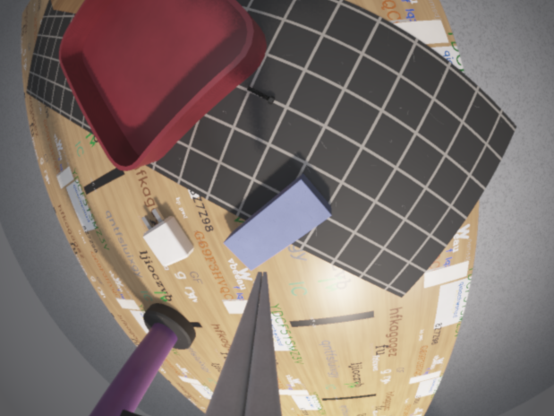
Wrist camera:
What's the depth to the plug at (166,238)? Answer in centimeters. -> 23.7 centimeters
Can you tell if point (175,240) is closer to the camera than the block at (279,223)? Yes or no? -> no
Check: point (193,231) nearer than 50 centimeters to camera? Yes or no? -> yes
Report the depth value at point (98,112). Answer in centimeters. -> 19.4 centimeters
